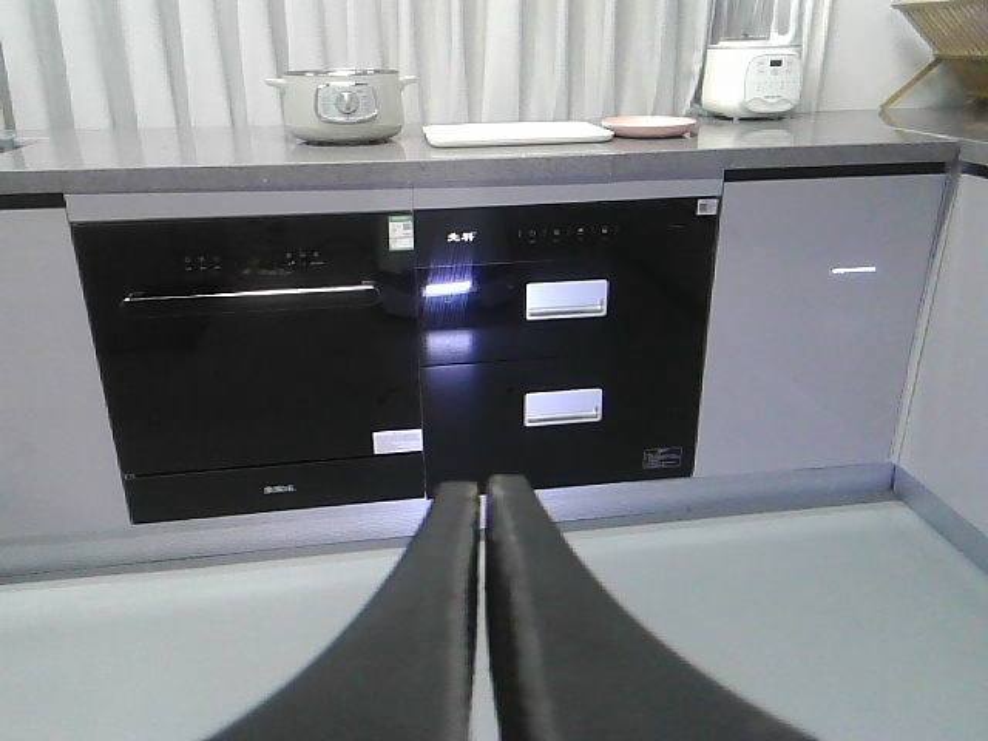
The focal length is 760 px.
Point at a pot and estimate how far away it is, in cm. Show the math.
Location: (351, 107)
Edge pixels: (340, 70), (340, 141)
Size in pixels = 141 - 70 = 71 px
Physical size ≈ 13.8 cm
Depth = focal length * physical size / size in pixels = 760 * 13.8 / 71 = 147.7 cm
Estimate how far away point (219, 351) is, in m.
1.429
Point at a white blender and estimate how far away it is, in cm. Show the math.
Location: (752, 68)
Edge pixels: (706, 59), (800, 59)
Size in pixels = 800 - 706 = 94 px
Physical size ≈ 21.4 cm
Depth = focal length * physical size / size in pixels = 760 * 21.4 / 94 = 173.0 cm
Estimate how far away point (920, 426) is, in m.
1.647
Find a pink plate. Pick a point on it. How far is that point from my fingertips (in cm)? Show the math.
Where the fingertips would meet: pixel (478, 529), depth ≈ 12.0 cm
Pink plate: pixel (639, 127), depth ≈ 156.5 cm
Forward = object depth - fingertip depth = 156.5 - 12.0 = 144.5 cm
Right of the fingertips ≈ 33.3 cm
Down from the fingertips ≈ -46.3 cm
Distance = sqrt(forward^2 + right^2 + down^2) = sqrt(144.5^2 + 33.3^2 + (-46.3)^2) = 155.3 cm
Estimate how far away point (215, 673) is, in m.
1.320
